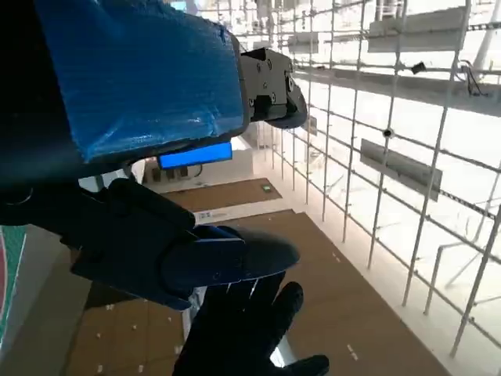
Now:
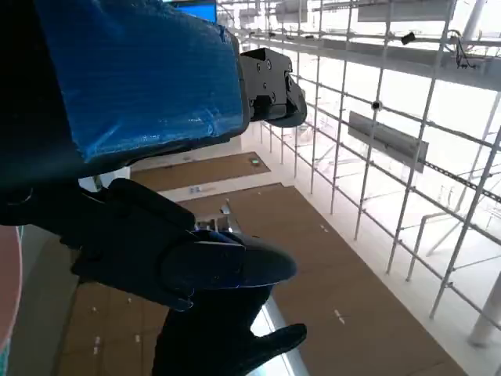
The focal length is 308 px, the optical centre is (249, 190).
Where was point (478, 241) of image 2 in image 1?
[498, 274]
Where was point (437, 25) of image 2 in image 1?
[447, 55]
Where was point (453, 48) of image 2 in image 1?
[464, 77]
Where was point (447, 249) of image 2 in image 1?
[466, 282]
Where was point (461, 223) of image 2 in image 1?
[480, 254]
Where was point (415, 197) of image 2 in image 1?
[430, 226]
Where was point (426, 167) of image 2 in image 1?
[440, 195]
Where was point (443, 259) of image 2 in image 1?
[462, 292]
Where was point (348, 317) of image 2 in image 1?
[362, 353]
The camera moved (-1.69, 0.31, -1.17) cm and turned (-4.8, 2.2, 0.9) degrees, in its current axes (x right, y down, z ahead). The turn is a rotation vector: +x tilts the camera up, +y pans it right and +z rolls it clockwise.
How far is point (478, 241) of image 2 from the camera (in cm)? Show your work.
In image 1: (498, 274)
Lens distortion: small
With the camera's turn undone = (498, 274) rotated by (4.8, -2.2, -0.9) degrees = (476, 241)
Parallax in x = 476 − 478 = -2 px, too small to triangulate
Depth ≈ 255.4 cm
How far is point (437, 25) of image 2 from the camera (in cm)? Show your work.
In image 1: (447, 55)
Lens distortion: small
With the camera's turn undone = (447, 55) rotated by (4.8, -2.2, -0.9) degrees = (436, 24)
Parallax in x = 436 − 437 = -1 px, too small to triangulate
Depth ≈ 234.9 cm
